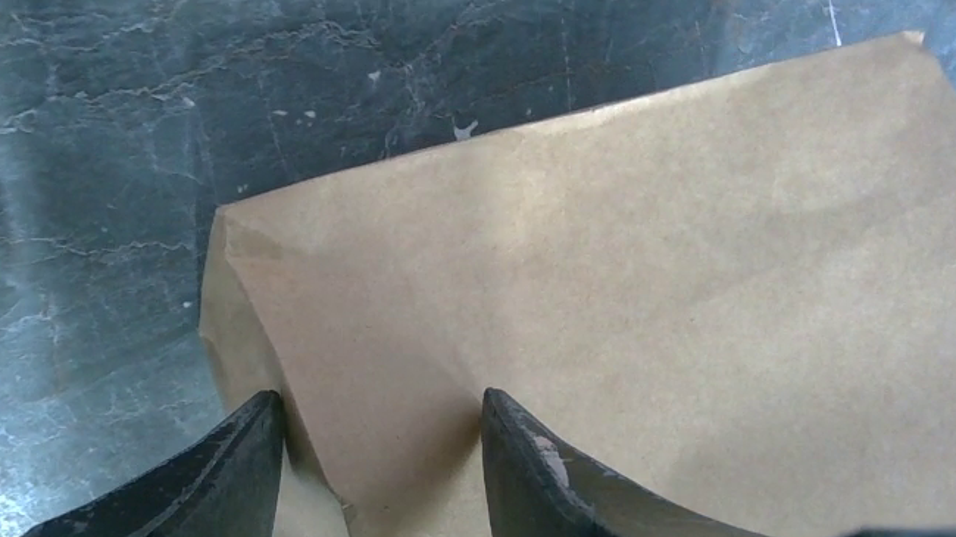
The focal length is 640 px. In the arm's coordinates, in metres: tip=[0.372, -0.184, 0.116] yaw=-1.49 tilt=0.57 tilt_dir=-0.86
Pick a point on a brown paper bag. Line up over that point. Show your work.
Brown paper bag: pixel (696, 259)
Spot straight below the gripper: (379, 398)
Error right in the picture ≈ 0.084 m
Error up in the picture ≈ 0.022 m
Picture right, in the arm's axes = (cos(yaw), sin(yaw)) = (cos(-1.49), sin(-1.49)) = (0.081, -0.997)
Picture up, in the arm's axes = (-sin(yaw), cos(yaw)) = (0.997, 0.081)
Move = error right × picture right + error up × picture up = 0.084 × (0.081, -0.997) + 0.022 × (0.997, 0.081) = (0.029, -0.082) m
New position = tip + move = (0.372, -0.184) + (0.029, -0.082) = (0.401, -0.266) m
Length of the move = √(0.029² + (-0.082)²) = 0.087 m
Lined up already (within 0.02 m)? 0.087 ≥ 0.02, so no
